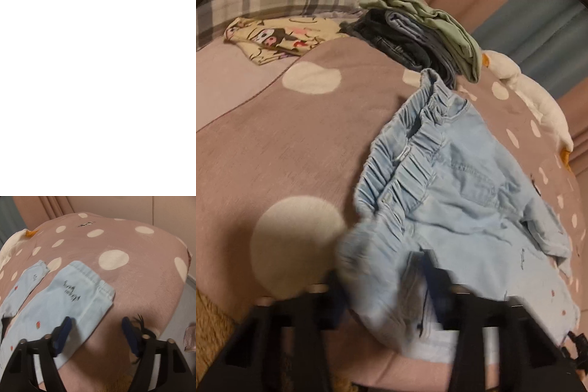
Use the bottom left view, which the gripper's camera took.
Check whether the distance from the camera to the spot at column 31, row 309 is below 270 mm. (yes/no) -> Yes
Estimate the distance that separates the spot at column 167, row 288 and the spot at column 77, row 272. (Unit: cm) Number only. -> 16.1
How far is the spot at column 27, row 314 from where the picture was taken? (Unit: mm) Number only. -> 171
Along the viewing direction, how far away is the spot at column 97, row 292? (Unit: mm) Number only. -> 131
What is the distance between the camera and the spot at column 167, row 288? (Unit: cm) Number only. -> 13.2
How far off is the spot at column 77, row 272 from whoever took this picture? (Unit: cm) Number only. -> 13.9
